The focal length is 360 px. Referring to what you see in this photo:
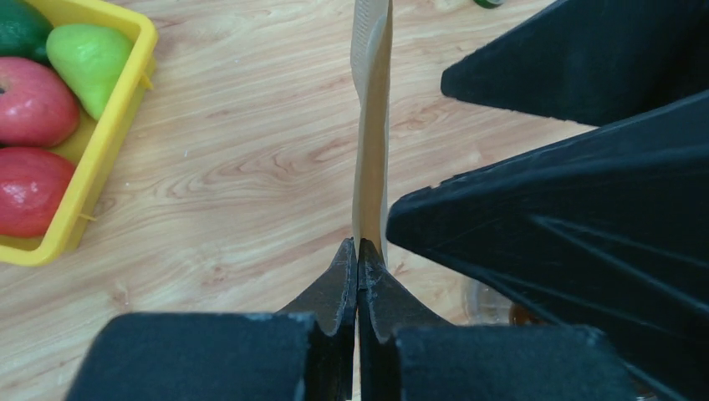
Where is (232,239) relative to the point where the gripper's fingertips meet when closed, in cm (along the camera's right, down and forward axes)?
(-13.4, 2.0, 23.1)

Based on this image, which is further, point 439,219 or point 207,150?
point 207,150

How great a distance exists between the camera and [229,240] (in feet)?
1.244

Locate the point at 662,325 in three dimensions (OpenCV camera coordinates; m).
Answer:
(0.066, 0.027, 0.078)

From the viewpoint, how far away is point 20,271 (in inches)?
13.14

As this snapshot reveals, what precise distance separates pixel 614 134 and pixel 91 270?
424 millimetres

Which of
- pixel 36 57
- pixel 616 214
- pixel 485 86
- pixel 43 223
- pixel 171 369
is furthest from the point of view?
pixel 36 57

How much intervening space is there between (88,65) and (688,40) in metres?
0.417

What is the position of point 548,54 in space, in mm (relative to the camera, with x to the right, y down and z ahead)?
(72, -57, 138)

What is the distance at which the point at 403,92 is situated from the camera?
461 mm

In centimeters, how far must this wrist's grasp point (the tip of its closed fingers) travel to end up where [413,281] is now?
28.0

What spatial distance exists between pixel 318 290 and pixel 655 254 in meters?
0.072

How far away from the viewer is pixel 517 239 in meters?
0.079

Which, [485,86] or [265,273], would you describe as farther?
[265,273]

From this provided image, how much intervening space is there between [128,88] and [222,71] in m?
0.112

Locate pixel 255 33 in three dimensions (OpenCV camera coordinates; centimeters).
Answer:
(-12.8, -20.6, 43.5)

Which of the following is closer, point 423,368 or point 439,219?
point 423,368

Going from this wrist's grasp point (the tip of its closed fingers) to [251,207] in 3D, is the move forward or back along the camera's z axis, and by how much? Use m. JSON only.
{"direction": "forward", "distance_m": 0.242}

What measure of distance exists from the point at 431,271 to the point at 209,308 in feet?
0.794

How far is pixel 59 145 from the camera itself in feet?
1.168

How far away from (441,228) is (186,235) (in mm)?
349

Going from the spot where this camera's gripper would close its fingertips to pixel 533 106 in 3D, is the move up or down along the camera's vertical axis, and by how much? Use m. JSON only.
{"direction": "up", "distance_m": 0.059}

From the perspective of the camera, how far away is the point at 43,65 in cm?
33.7

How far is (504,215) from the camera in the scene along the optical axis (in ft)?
0.251

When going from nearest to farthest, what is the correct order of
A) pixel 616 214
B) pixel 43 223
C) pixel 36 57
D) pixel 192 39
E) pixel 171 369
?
pixel 171 369 < pixel 616 214 < pixel 43 223 < pixel 36 57 < pixel 192 39

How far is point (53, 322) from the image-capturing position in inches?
13.04

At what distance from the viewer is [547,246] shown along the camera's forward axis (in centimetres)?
7.8
